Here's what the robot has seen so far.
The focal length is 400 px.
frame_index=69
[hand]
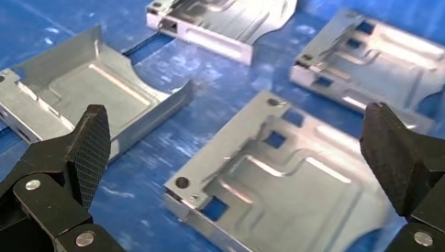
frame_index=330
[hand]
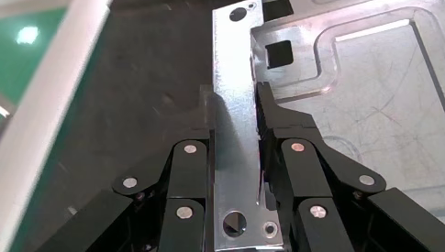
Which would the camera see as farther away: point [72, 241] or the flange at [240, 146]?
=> flange at [240, 146]
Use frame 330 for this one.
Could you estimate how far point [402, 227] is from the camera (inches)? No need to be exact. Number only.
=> 4
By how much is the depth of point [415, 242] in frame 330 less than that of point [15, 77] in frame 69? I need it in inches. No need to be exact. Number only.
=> 7
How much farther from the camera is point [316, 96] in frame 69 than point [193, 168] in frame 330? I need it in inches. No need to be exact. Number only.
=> 9
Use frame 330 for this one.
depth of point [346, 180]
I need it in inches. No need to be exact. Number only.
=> 4
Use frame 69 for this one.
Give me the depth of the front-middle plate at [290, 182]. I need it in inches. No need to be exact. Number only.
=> 10
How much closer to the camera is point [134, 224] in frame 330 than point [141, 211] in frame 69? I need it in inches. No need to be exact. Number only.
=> 6
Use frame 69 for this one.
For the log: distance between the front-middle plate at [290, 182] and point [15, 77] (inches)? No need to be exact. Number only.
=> 8
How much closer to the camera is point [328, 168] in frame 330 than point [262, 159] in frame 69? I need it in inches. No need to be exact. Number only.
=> 6
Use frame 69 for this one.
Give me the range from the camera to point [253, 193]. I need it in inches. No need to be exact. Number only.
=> 10
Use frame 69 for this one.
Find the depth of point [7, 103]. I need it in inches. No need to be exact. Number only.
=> 10
